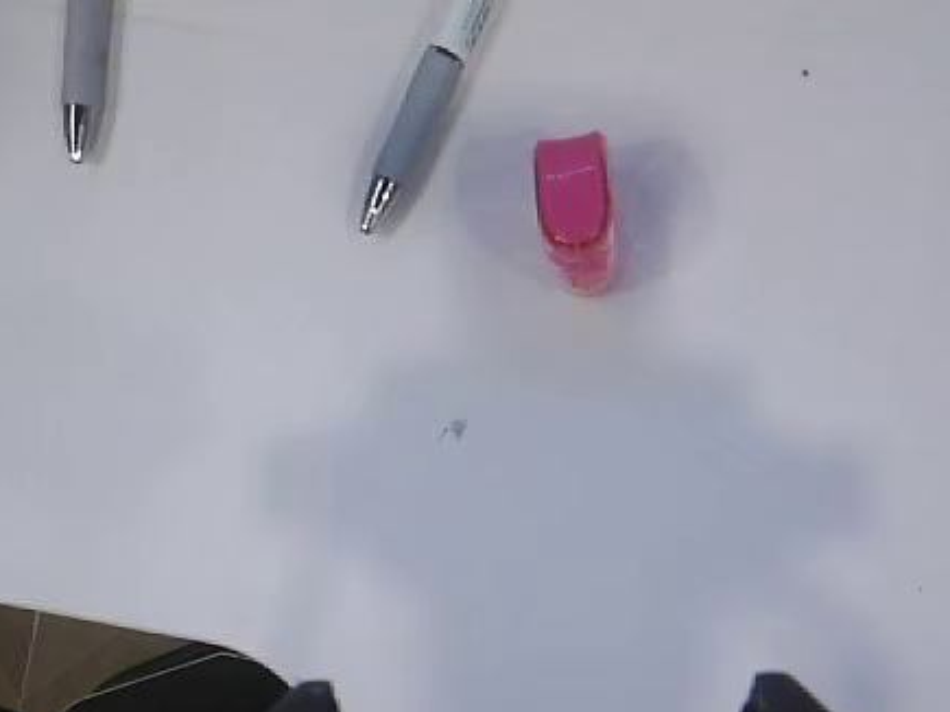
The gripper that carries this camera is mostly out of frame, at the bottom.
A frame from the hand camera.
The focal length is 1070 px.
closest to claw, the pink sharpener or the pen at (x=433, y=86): the pink sharpener
